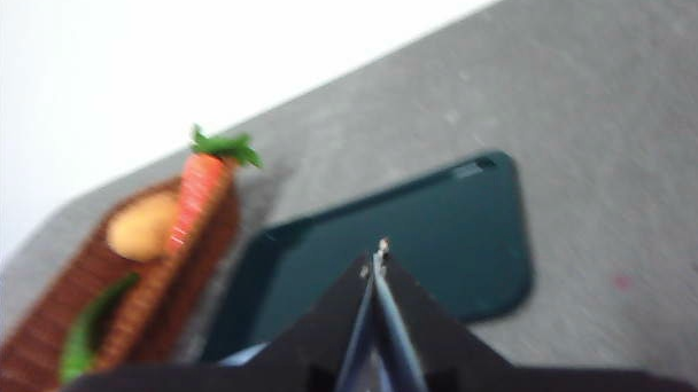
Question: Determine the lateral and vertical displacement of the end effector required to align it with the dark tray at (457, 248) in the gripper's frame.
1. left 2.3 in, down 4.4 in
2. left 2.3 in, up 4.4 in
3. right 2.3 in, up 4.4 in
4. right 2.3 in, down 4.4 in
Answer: 4.

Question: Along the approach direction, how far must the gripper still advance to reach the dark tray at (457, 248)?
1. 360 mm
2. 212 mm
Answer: 2.

